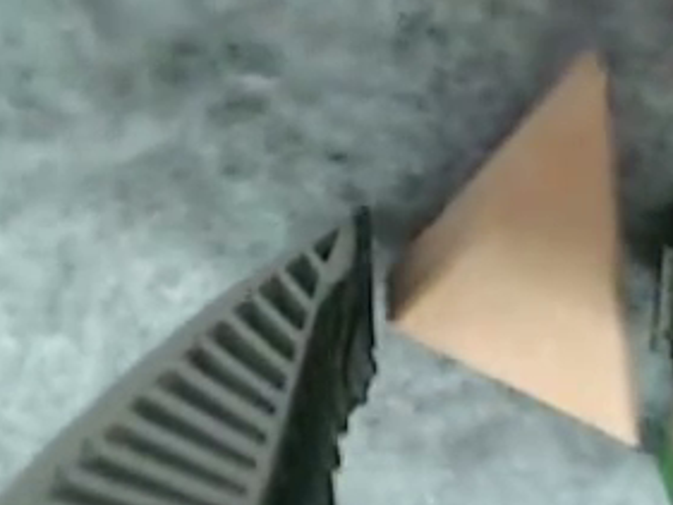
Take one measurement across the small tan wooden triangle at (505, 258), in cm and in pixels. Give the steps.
Real size ≈ 2.6 cm
Edge pixels: (399, 268), (619, 248)
Size in the image = √((619 − 399)² + (268 − 248)²) = 221 px
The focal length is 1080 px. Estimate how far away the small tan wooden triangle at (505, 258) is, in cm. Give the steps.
Depth = focal length × real size ÷ size in the image = 1080 × 2.6 ÷ 221 = 12.7 cm
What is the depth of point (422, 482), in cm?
14.3
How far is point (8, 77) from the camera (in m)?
0.113
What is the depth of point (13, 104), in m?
0.114
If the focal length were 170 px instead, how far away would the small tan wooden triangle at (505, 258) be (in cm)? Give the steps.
Depth = focal length × real size ÷ size in the image = 170 × 2.6 ÷ 221 = 2.0 cm
